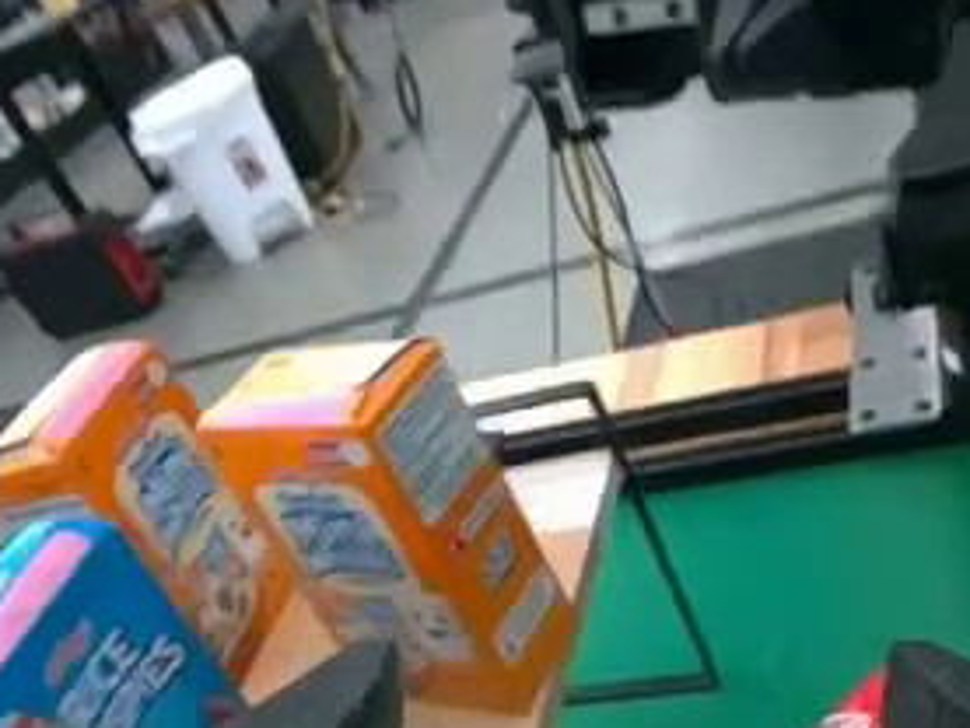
<question>Measure the orange box at <341, 439> for me, longest side. Measure in millimeters.</question>
<answer>about 130 mm</answer>
<question>the orange box at <341, 439> broader than 100 mm
Reply YES or NO.</question>
<answer>NO</answer>
<question>Range to the blue cereal box at <54, 687>, in millimeters?</question>
<answer>about 293 mm</answer>
<question>What depth does the camera see the orange box at <341, 439> at, in millimeters?</question>
<answer>about 316 mm</answer>
<question>What is the Euclidean distance between the orange box at <341, 439> and the blue cereal box at <54, 687>, in millimeters?</question>
<answer>about 99 mm</answer>
